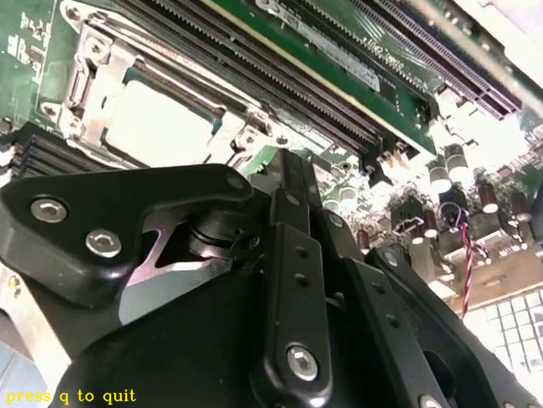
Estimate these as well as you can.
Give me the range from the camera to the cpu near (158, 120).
16.3 centimetres
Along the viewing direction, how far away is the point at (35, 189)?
7.3 centimetres
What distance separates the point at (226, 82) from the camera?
15.1 centimetres
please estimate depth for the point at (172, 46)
14.2 centimetres
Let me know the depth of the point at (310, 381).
6.1 centimetres
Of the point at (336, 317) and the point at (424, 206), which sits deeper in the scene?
the point at (424, 206)
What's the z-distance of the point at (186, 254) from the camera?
11.0 centimetres
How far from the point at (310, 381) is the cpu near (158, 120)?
13.1 centimetres
